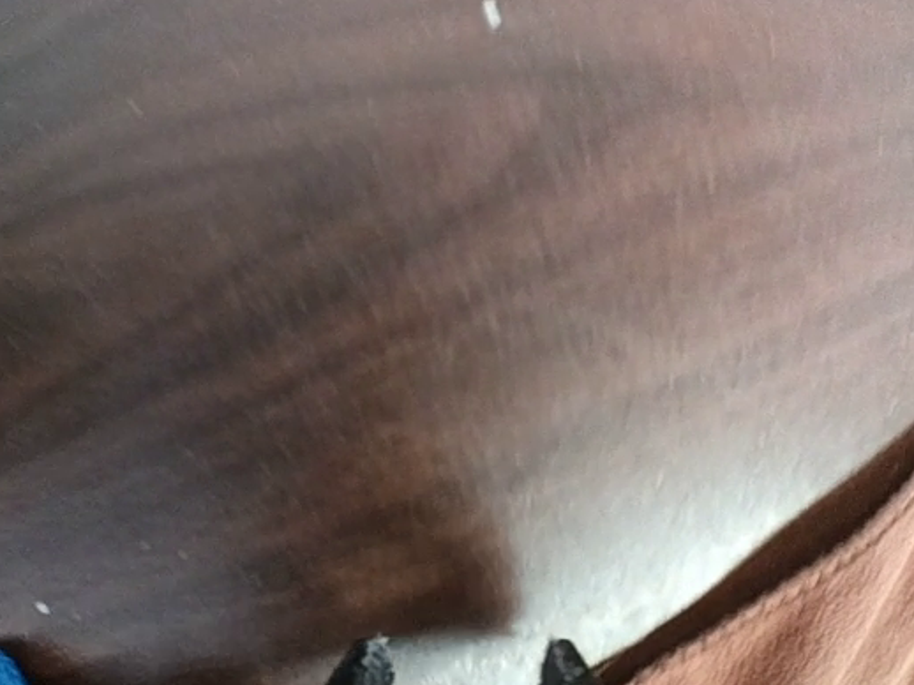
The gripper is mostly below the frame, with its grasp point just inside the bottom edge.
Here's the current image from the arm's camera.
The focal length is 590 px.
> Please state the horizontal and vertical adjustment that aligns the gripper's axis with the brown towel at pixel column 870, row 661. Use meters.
Shift 0.113 m right and 0.038 m down.
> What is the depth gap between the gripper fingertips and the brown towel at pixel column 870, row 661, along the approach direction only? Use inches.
0.6 in ahead.
